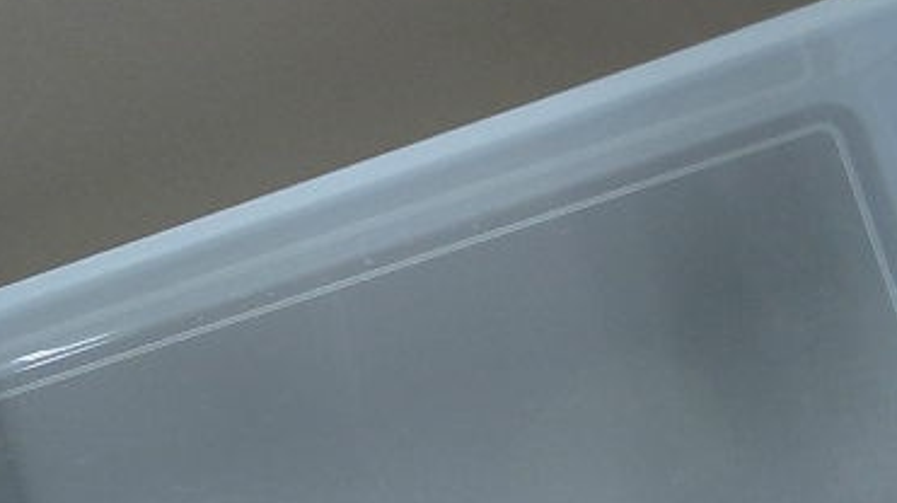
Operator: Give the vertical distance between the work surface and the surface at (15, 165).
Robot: Around 0 mm.
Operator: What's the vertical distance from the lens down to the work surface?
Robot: Around 308 mm.
